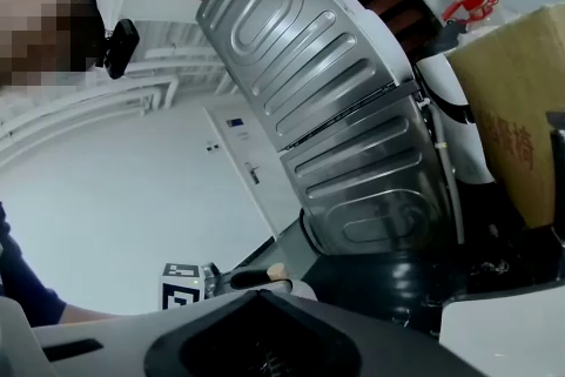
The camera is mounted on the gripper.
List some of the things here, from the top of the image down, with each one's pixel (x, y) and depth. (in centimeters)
1. white door: [241, 135], 248.5 cm
2. black and white marker cube: [181, 284], 20.5 cm

